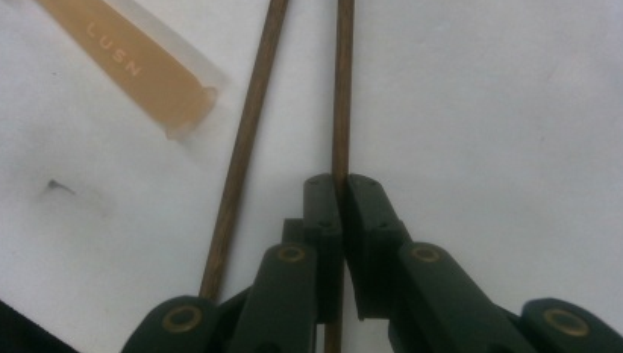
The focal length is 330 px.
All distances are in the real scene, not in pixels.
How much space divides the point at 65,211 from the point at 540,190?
16.7 cm

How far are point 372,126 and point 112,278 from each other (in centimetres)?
10.6

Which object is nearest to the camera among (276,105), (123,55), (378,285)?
(378,285)

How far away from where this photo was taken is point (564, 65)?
113mm

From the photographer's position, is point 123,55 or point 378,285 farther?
point 123,55

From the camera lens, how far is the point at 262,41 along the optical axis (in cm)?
10.9

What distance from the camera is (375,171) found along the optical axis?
4.54 inches

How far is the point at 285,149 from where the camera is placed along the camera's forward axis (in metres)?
0.113

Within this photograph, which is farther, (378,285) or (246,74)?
(246,74)

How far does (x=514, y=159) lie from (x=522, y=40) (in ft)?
0.134

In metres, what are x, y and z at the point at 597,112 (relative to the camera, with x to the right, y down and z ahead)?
(0.101, -0.022, 0.115)

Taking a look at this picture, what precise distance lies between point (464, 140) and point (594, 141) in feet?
0.155

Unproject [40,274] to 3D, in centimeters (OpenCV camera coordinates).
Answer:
(-9.6, 3.5, 11.5)

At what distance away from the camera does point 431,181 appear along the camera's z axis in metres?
0.116

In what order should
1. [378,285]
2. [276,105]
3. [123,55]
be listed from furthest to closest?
[276,105], [123,55], [378,285]

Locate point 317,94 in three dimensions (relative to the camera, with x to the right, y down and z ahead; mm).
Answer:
(2, -28, 112)

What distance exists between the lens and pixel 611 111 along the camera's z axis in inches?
4.54

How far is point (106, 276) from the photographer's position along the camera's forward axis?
11.6 centimetres

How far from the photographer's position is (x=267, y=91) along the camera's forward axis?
0.111m

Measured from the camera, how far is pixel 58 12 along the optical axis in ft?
0.319

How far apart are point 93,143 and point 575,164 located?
6.63 inches

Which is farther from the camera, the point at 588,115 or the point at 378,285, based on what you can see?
the point at 588,115
